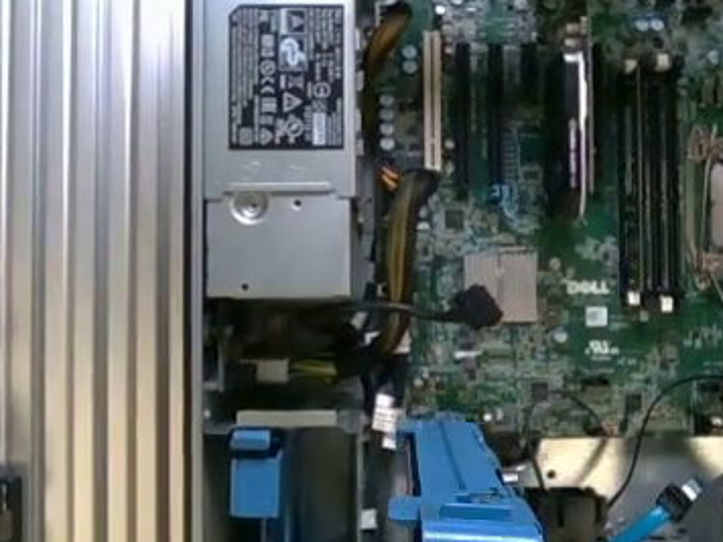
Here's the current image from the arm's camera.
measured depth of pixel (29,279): 528 mm
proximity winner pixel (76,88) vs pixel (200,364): pixel (200,364)
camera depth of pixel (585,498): 414 mm
